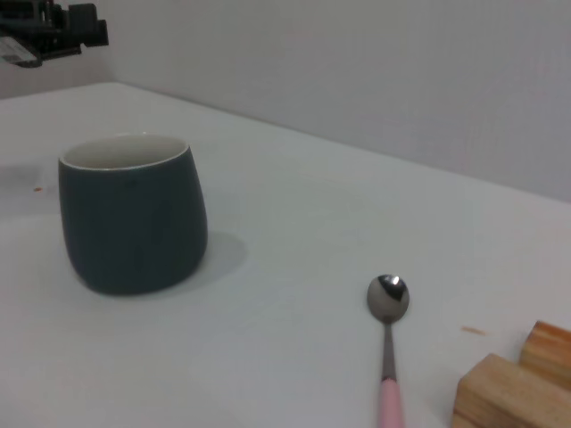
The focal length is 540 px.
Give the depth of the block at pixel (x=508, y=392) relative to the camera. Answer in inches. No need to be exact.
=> roughly 9 inches
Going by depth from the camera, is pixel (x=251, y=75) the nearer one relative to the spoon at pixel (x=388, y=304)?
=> nope
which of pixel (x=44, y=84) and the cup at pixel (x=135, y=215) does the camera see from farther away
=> pixel (x=44, y=84)
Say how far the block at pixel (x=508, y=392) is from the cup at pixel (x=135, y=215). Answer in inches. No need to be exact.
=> roughly 9 inches
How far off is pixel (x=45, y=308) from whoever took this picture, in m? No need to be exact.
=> roughly 0.34 meters
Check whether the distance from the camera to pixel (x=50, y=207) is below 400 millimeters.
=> nope
